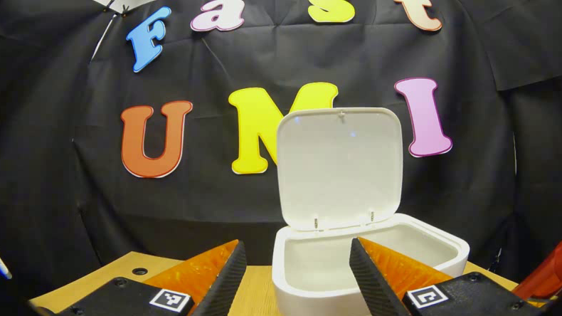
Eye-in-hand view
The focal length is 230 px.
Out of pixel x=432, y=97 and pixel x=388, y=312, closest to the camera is pixel x=388, y=312.
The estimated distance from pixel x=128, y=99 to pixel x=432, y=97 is 100.7 centimeters.
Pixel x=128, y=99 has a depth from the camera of 64.0 centimeters.
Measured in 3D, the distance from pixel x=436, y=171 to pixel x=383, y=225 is 45.7 centimeters.
